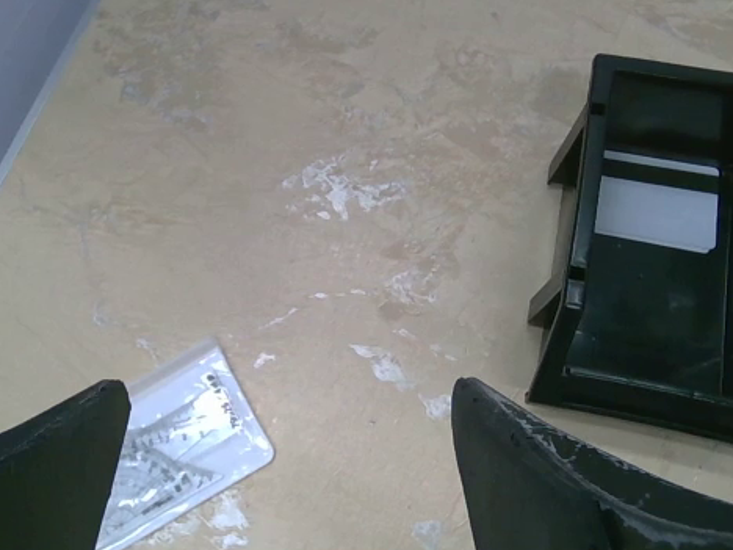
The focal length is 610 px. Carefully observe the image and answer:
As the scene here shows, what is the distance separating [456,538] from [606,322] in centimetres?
14.9

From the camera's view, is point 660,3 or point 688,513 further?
point 660,3

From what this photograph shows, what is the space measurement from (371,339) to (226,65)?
0.22 metres

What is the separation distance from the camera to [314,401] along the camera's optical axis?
35.1 cm

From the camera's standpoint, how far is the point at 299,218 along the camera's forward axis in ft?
1.27

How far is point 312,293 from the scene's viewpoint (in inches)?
14.63

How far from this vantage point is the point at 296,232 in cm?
38.4

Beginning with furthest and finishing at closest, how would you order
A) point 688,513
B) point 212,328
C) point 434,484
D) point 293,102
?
1. point 293,102
2. point 212,328
3. point 434,484
4. point 688,513

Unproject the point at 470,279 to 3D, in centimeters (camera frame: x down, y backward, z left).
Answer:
(0.3, -37.3, -6.2)

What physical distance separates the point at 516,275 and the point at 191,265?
7.86 inches

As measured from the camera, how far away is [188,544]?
328 millimetres

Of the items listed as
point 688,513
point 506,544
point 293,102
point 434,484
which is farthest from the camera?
point 293,102

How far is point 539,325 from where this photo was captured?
357 mm

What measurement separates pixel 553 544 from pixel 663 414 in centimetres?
26.3

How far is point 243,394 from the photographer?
1.148 ft

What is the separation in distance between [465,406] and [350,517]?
225mm

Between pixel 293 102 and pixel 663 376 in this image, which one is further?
pixel 293 102

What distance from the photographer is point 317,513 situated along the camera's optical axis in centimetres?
33.3

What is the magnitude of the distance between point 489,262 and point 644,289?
9.0 cm

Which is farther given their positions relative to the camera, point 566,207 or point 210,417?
point 566,207

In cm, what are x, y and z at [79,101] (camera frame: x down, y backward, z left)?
(-12.3, -41.8, 20.3)

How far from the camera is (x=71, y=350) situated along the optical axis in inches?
14.27

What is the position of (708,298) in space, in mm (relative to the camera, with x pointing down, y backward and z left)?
(14, -363, -196)
